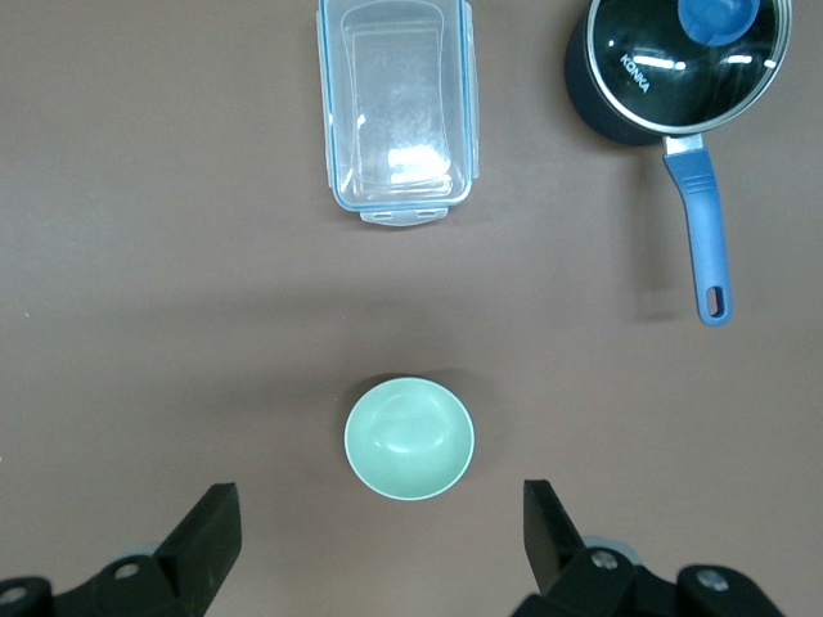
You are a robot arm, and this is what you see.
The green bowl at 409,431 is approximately 13.8cm in width.
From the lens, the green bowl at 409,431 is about 56.6cm away.
